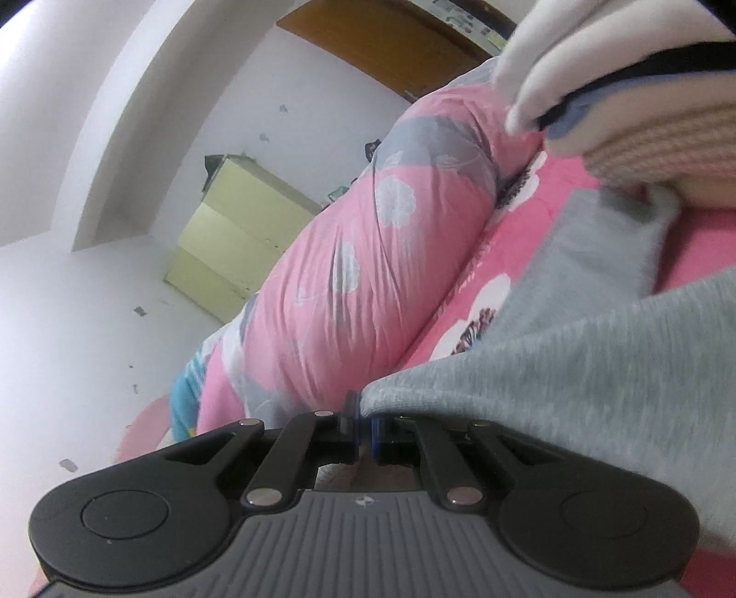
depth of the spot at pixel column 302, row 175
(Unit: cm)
236.0 cm.
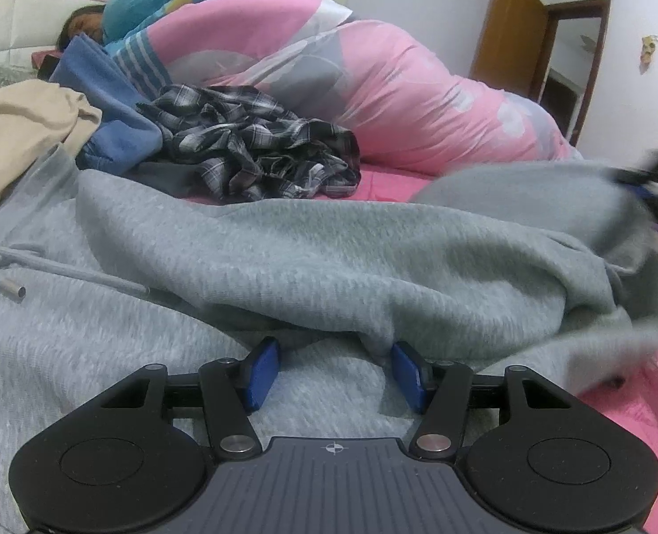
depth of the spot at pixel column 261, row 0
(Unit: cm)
43.3 cm.
